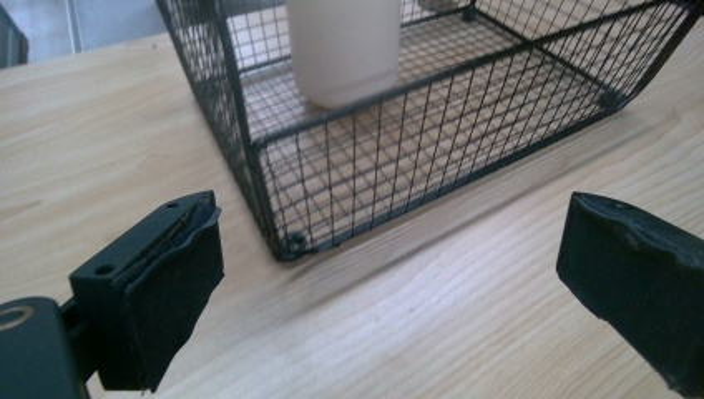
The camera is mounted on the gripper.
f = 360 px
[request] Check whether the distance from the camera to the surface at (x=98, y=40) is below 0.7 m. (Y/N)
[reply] N.
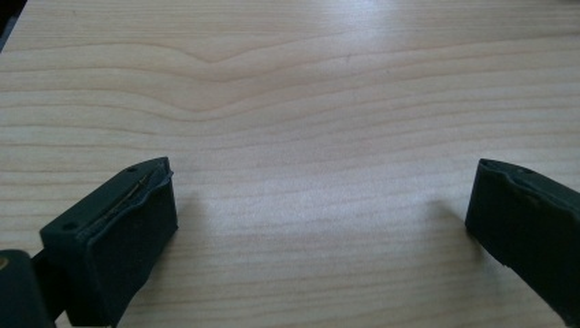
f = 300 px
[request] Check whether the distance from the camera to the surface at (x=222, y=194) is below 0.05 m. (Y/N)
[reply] N.
